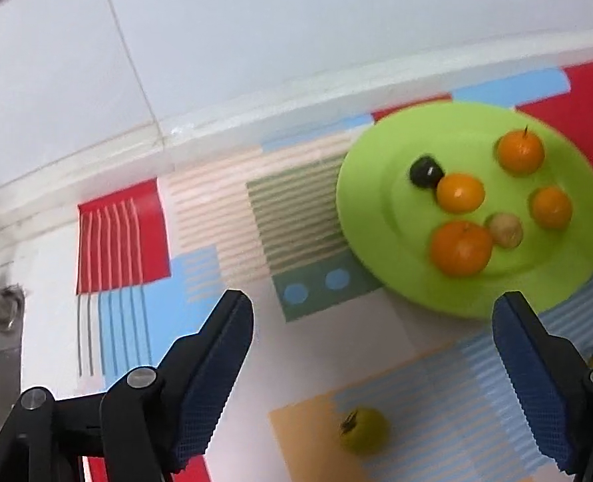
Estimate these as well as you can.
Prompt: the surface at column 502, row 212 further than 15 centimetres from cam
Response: Yes

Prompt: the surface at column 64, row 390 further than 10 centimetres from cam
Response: Yes

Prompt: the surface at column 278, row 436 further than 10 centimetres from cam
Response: Yes

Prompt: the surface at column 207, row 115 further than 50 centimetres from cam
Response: No

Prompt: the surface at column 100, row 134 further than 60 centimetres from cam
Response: No

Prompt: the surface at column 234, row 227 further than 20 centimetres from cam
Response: Yes

